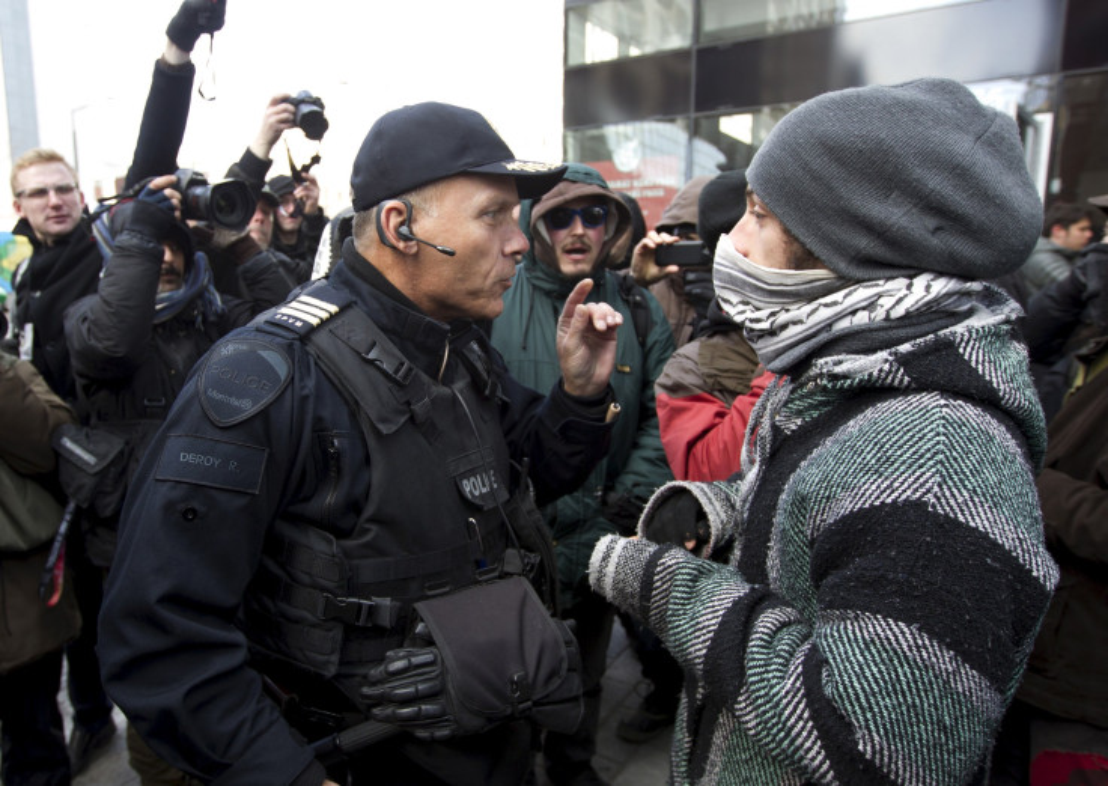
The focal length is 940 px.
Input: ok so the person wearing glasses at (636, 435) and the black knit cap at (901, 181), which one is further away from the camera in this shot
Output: the person wearing glasses
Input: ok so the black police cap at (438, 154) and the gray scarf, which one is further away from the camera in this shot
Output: the black police cap
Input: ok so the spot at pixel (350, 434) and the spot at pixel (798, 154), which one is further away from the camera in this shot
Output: the spot at pixel (350, 434)
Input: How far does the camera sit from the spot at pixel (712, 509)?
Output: approx. 111.9 centimetres
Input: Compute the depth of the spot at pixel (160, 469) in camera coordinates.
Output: approx. 102.4 centimetres
